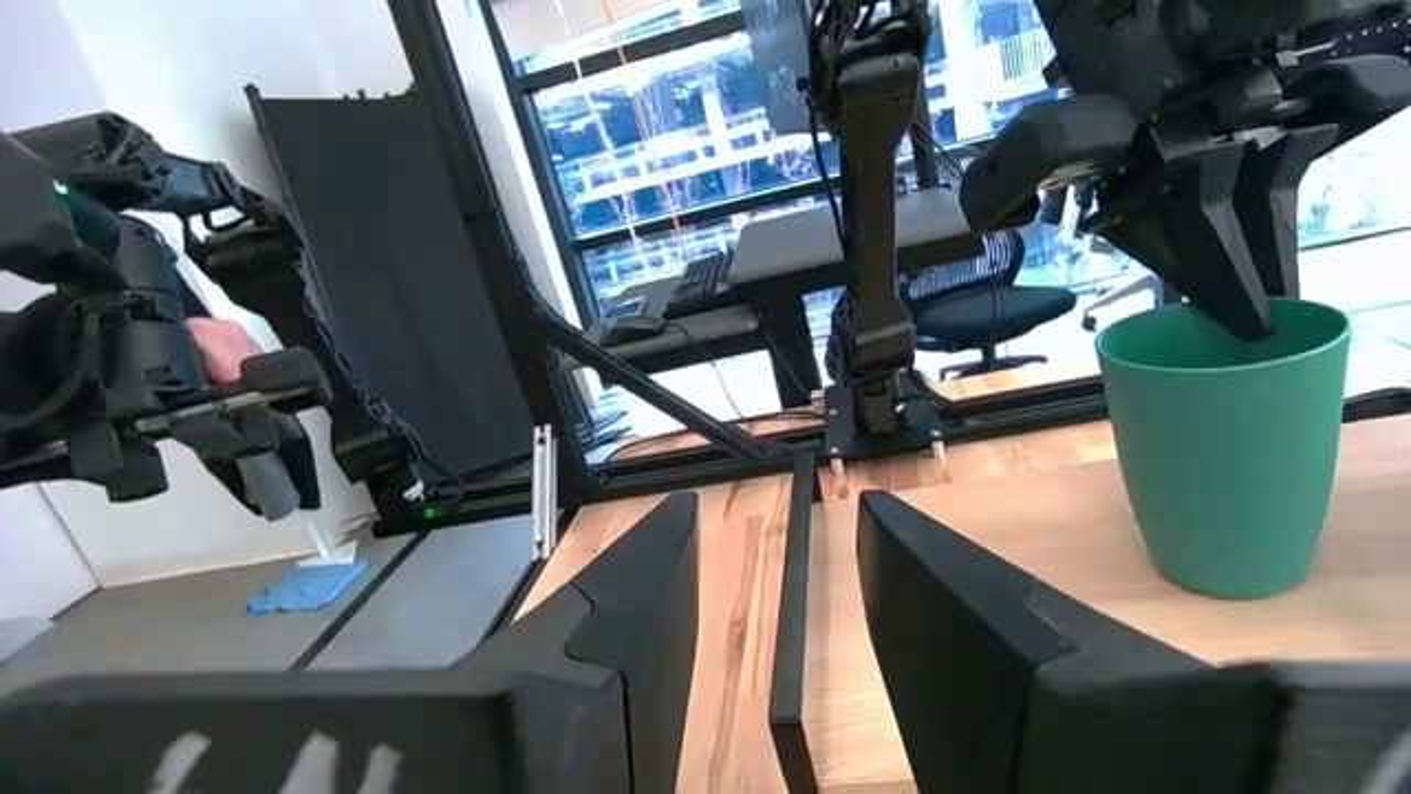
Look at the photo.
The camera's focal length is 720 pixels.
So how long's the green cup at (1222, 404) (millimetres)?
104

